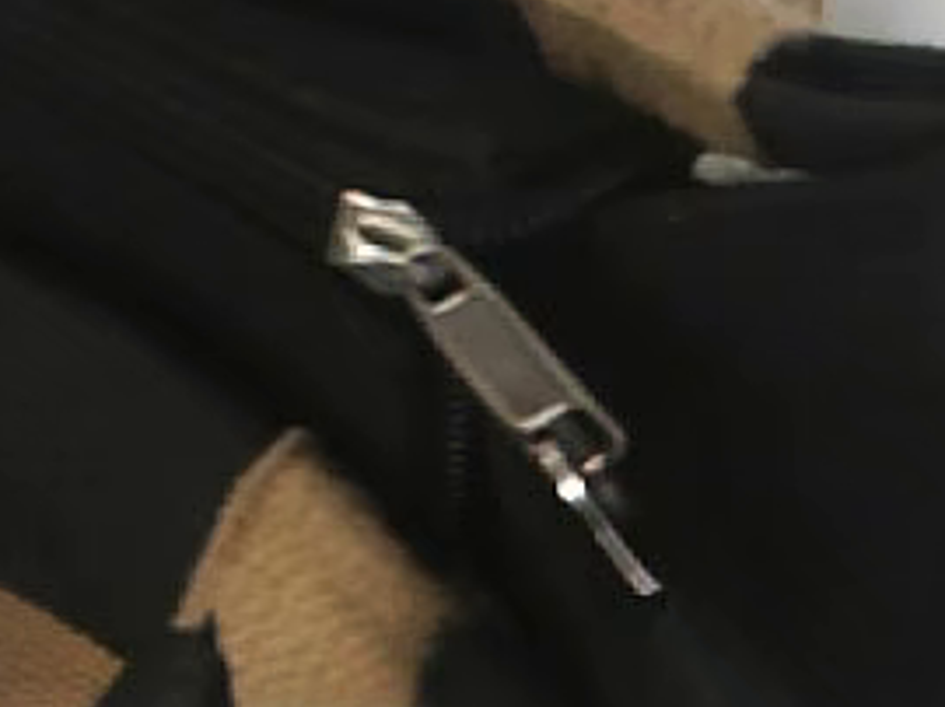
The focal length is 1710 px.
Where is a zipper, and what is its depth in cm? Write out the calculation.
Location: (386, 243)
Edges: (342, 196), (613, 493)
Apparent size = √((613 - 342)² + (493 - 196)²) = 402 px
Real size ≈ 3.7 cm
Distance = focal length · real size / apparent size = 1710 · 3.7 / 402 = 15.7 cm
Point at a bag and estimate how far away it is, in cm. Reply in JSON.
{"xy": [309, 187], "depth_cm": 15.4}
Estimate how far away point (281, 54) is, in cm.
16.2
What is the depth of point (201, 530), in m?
0.171
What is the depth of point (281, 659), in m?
0.161
